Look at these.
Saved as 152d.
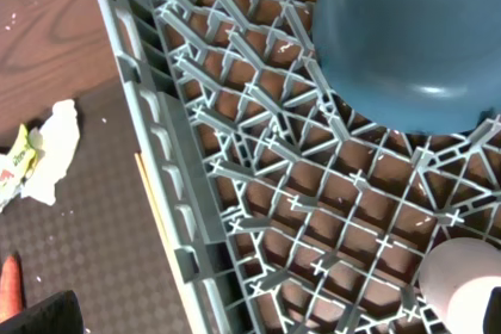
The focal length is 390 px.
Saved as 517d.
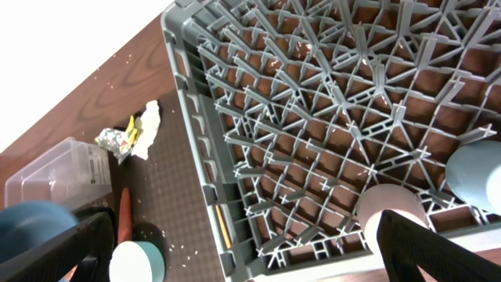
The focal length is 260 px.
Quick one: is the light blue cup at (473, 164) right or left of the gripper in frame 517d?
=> right
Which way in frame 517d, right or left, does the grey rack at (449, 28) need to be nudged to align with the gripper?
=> left
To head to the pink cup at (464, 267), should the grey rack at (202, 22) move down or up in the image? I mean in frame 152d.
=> down
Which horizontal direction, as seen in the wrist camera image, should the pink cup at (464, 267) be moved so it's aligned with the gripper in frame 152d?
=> left
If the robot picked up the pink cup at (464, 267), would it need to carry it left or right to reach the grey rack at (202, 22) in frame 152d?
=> left
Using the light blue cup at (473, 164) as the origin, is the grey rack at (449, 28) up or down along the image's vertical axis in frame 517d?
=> up
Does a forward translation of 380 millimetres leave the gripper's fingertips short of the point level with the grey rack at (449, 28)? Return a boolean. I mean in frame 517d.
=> false
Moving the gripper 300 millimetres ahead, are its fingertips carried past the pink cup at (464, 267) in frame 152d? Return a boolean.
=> true
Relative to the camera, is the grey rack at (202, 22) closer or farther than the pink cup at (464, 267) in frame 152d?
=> farther
